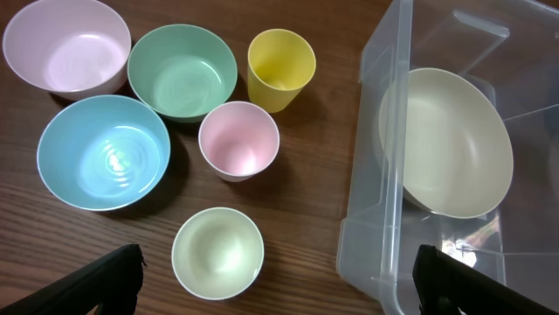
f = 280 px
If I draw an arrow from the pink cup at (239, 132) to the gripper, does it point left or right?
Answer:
right
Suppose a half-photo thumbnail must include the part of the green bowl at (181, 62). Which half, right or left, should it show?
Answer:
left
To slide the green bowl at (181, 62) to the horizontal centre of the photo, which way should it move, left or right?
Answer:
right
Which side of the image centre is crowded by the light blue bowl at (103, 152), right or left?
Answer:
left
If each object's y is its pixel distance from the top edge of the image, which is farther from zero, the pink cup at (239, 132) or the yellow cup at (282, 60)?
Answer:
the pink cup
